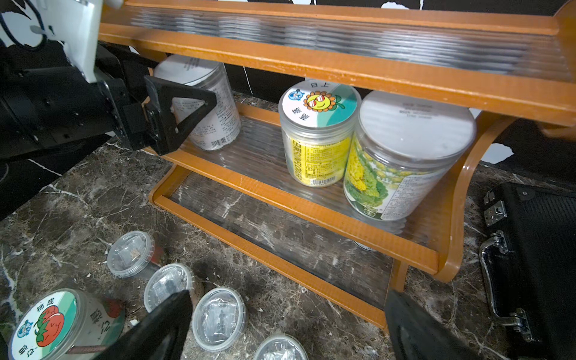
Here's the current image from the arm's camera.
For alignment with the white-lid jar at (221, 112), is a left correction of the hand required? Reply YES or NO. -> YES
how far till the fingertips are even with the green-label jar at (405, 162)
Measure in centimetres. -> 8 centimetres
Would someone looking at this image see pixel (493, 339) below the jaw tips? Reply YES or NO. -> YES
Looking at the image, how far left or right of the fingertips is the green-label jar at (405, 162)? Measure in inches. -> right 3 inches
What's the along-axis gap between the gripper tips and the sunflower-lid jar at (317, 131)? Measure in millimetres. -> 121 millimetres
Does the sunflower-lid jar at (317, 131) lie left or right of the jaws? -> right
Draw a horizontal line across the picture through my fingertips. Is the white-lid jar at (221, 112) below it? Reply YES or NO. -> NO
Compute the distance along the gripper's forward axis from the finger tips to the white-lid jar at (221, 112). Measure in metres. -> 0.23 metres
